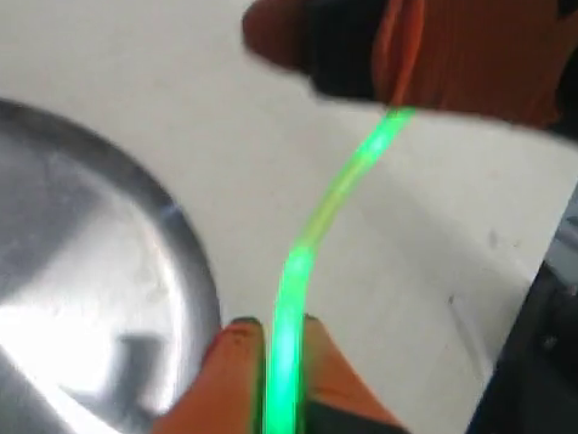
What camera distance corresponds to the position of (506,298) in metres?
0.500

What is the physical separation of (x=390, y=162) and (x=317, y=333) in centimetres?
40.5

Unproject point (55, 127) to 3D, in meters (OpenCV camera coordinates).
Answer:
(-0.127, -0.049, 0.320)

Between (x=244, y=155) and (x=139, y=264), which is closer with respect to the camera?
(x=139, y=264)

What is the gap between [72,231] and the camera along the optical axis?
0.310 meters

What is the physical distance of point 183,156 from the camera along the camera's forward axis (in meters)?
0.382

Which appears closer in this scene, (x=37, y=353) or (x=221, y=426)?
(x=221, y=426)

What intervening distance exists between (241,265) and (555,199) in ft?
1.309

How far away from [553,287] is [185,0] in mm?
382

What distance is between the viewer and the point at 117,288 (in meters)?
0.309

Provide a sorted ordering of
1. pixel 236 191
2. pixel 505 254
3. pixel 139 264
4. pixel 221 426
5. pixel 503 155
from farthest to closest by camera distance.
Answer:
pixel 503 155 → pixel 505 254 → pixel 236 191 → pixel 139 264 → pixel 221 426

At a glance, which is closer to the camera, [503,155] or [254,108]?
[254,108]

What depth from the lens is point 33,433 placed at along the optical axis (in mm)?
264

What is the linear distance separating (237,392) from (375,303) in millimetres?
339

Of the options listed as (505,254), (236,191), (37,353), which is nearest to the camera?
(37,353)

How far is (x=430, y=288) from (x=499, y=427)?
0.110 metres

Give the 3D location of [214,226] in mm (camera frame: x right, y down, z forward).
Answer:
(-46, 6, 367)

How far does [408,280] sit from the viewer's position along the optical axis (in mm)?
446

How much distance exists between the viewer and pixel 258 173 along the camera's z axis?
409mm

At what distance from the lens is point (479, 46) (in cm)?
13.7

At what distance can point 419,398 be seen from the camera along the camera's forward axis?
1.313 ft

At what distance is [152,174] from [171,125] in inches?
2.76

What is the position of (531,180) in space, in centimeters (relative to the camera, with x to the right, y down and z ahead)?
(24.3, -3.7, 61.3)
